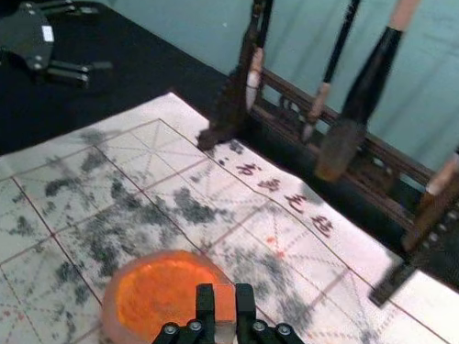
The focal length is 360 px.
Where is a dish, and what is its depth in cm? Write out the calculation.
Location: (156, 292)
Edge pixels: (102, 320), (225, 275)
Span in the image = sqrt((225 - 102)^2 + (320 - 275)^2) = 131 px
Real span: about 10.8 cm
Distance from the camera = focal length * real span / span in the image = 360 * 10.8 / 131 = 29.7 cm
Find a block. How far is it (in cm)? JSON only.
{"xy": [225, 303], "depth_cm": 15.6}
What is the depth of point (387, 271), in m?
0.339
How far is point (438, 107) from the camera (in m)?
0.379
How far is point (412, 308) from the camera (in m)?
0.311
